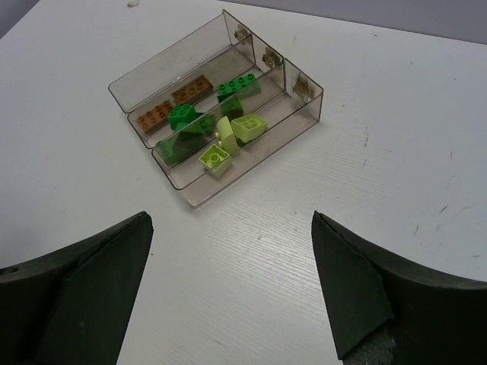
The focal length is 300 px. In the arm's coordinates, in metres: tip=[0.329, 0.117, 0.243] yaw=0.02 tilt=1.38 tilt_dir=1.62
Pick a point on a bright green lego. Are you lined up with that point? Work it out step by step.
Bright green lego: pixel (215, 160)
Where the gripper would land if lowered vertically: (270, 292)
Offset right in the image: about -0.068 m
Offset up in the image: about 0.176 m
Image right, in the arm's axes = (cos(yaw), sin(yaw)) = (cos(0.02), sin(0.02)) = (1.000, 0.020)
Image up, in the arm's axes = (-sin(yaw), cos(yaw)) = (-0.020, 1.000)
Move = offset right * image right + offset up * image up = -0.068 * (1.000, 0.020) + 0.176 * (-0.020, 1.000) = (-0.072, 0.175) m
Goal = tip + move = (0.329, 0.117) + (-0.072, 0.175) = (0.257, 0.292) m
Length of the move = sqrt((-0.072)^2 + 0.175^2) = 0.189 m
Lined up (within 0.02 m)? 0.189 >= 0.02, so no
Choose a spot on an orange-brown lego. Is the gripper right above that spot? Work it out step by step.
Orange-brown lego: pixel (198, 89)
Where the gripper would land if lowered vertically: (270, 292)
Offset right in the image: about -0.104 m
Offset up in the image: about 0.313 m
Image right, in the arm's axes = (cos(yaw), sin(yaw)) = (cos(0.02), sin(0.02)) = (1.000, 0.020)
Image up, in the arm's axes = (-sin(yaw), cos(yaw)) = (-0.020, 1.000)
Move = offset right * image right + offset up * image up = -0.104 * (1.000, 0.020) + 0.313 * (-0.020, 1.000) = (-0.110, 0.311) m
Goal = tip + move = (0.329, 0.117) + (-0.110, 0.311) = (0.219, 0.428) m
Length of the move = sqrt((-0.110)^2 + 0.311^2) = 0.330 m
Lined up (within 0.02 m)? 0.330 >= 0.02, so no
